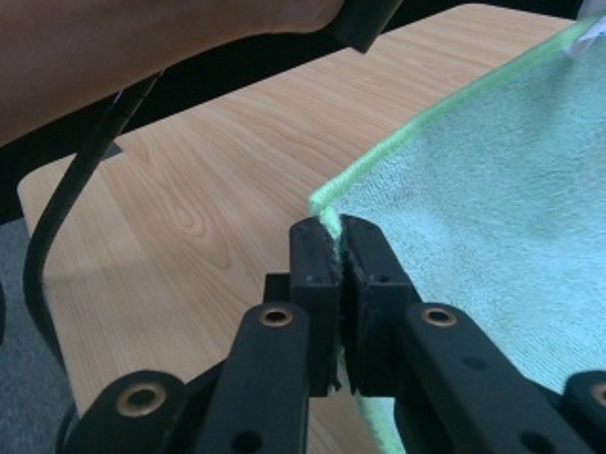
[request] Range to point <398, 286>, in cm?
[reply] Looks like 7.5 cm.
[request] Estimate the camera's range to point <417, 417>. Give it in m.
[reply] Its depth is about 0.067 m.
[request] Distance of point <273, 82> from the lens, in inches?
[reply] 17.5 in.
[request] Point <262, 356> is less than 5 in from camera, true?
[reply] yes
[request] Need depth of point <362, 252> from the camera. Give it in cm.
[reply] About 8.7 cm from the camera.
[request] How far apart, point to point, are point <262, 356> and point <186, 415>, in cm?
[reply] Roughly 1.3 cm in a straight line.
